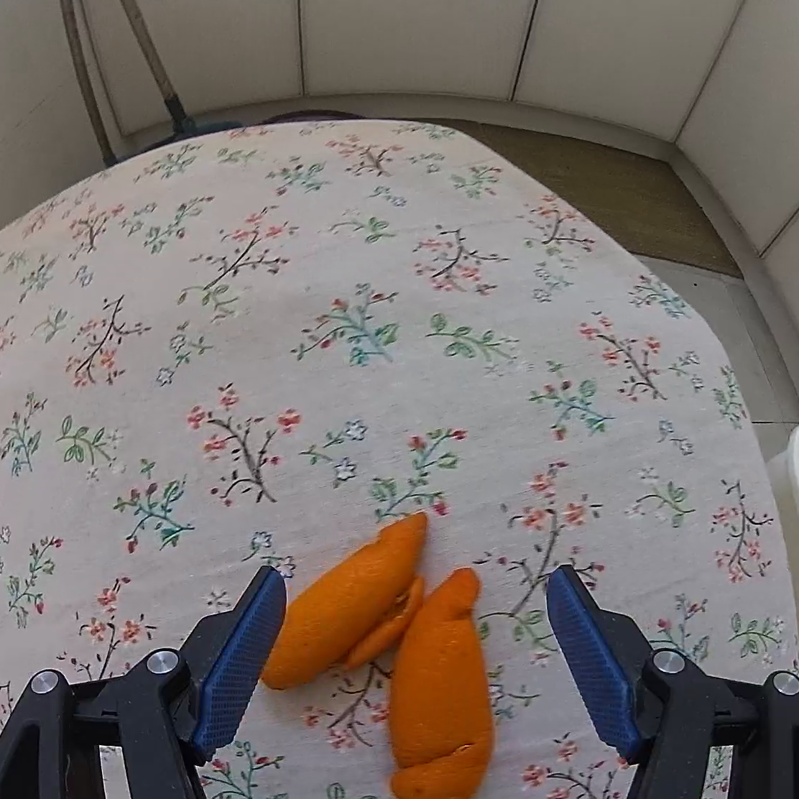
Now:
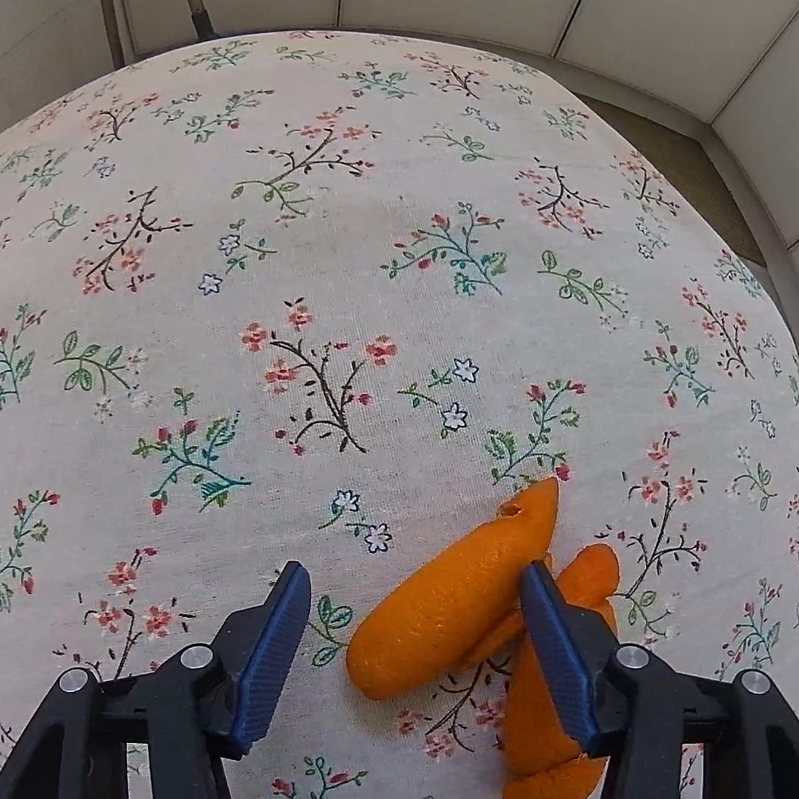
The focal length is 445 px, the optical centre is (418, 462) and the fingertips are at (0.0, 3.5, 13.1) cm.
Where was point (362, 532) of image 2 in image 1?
[273, 563]
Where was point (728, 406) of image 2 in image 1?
[630, 430]
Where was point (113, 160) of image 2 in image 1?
[91, 270]
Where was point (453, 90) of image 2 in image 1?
[365, 172]
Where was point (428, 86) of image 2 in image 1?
[343, 172]
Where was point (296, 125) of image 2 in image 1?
[229, 230]
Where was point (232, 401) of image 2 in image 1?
[181, 467]
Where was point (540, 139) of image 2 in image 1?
[445, 204]
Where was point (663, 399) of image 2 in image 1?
[551, 433]
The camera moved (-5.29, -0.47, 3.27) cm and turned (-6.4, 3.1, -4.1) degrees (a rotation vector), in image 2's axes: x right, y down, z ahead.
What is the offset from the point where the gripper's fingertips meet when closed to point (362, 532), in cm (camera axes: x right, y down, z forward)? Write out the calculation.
Match in image 1: (273, 563)
Lens distortion: too large to triangulate
Depth by eye: about 13.8 cm
Right of the camera = (x - centre x) * depth / focal length = (362 - 418) * 13.8 / 445 = -1.7 cm
Down from the camera = (y - centre y) * depth / focal length = (532 - 462) * 13.8 / 445 = 2.2 cm
From the fingertips = (right, down, depth) - fingertips = (-1.7, 2.2, 13.8) - (0.0, 3.5, 13.1) = (-1.7, -1.3, 0.7) cm
Between the fingers? maybe
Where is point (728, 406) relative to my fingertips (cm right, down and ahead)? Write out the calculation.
Match in image 1: (630, 430)
Lens distortion: too large to triangulate
Depth by eye: about 17.6 cm
Right of the camera: about 15.0 cm
Down from the camera: about -2.7 cm
From the fingertips = (right, down, depth) - fingertips = (15.0, -2.7, 17.6) - (0.0, 3.5, 13.1) = (15.0, -6.2, 4.5) cm
Between the fingers? no
